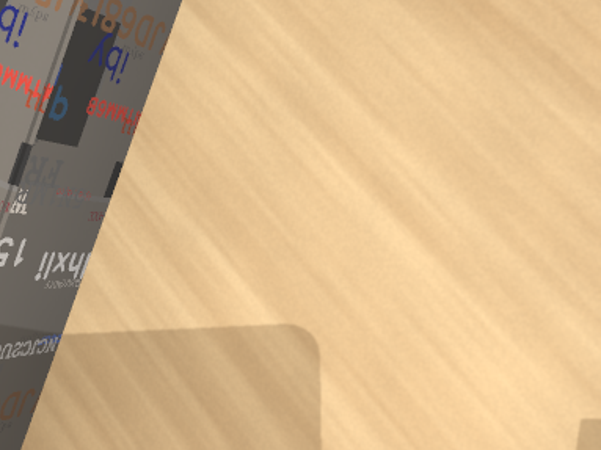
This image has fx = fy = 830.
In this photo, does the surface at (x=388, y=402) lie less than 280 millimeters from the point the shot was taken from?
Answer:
Yes
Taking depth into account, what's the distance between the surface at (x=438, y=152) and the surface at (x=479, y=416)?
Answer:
44 millimeters
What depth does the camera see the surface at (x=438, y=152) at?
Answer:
141 millimeters
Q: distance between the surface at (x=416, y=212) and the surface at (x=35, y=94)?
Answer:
67 millimeters
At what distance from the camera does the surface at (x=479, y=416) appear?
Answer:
137 millimeters
